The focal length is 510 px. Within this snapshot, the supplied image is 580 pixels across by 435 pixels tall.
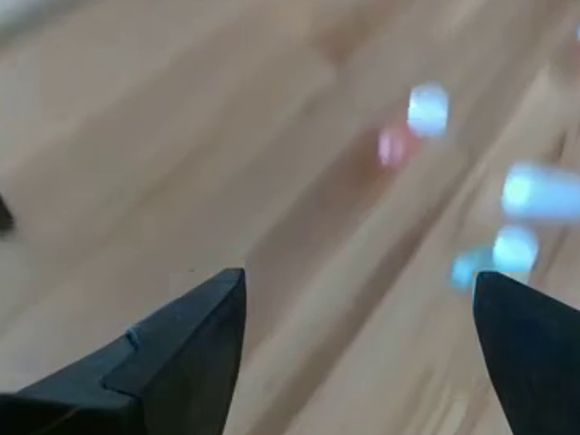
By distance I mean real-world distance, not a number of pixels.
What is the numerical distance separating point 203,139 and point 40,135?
3.79 inches

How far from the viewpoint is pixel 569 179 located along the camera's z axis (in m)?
0.423

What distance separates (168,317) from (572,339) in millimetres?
61

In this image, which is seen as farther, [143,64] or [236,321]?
[143,64]

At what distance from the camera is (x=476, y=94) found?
1.403 ft

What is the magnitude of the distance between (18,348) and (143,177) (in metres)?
0.116

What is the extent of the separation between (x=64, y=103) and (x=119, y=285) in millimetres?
120

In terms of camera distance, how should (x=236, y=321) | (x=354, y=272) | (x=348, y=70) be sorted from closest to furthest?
(x=236, y=321) → (x=354, y=272) → (x=348, y=70)

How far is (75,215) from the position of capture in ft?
0.998

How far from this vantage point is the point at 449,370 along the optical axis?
0.336 metres

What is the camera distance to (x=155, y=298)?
0.302 meters

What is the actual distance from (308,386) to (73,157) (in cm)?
19.7

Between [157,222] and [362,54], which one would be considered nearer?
[157,222]

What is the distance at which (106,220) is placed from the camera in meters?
0.309

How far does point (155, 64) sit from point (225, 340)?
301mm

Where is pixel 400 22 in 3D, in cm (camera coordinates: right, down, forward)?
(9.5, -16.7, 43.0)

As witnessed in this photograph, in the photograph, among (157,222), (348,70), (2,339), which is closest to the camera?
(2,339)

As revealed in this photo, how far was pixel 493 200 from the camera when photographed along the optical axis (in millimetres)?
393

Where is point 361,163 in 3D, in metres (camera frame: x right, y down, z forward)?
(0.052, -0.039, 0.371)

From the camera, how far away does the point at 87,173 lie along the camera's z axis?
31.5 centimetres

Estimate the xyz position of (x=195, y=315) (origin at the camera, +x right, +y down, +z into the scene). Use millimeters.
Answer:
(-15, 15, 82)

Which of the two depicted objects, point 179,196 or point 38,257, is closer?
point 38,257

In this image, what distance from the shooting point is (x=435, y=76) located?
16.54 inches
